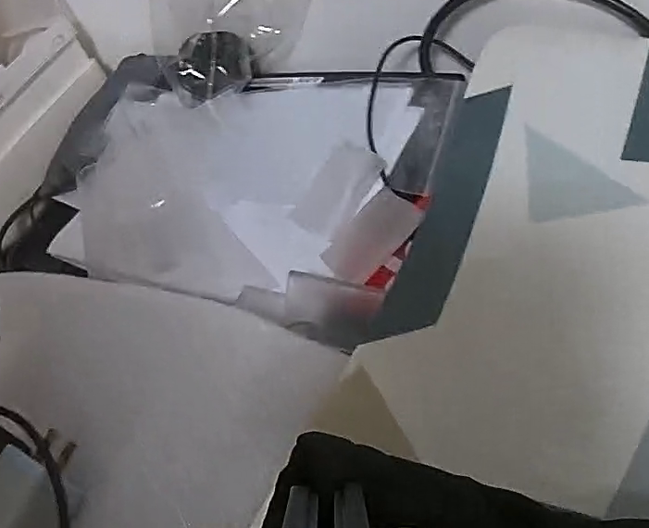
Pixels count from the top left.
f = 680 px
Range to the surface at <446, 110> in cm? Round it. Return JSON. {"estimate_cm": 37}
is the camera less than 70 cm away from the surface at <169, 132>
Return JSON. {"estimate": true}
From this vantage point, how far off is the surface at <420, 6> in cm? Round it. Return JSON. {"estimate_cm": 39}
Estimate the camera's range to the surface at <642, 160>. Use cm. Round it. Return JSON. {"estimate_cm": 30}
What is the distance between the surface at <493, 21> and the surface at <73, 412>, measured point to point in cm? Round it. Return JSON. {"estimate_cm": 32}
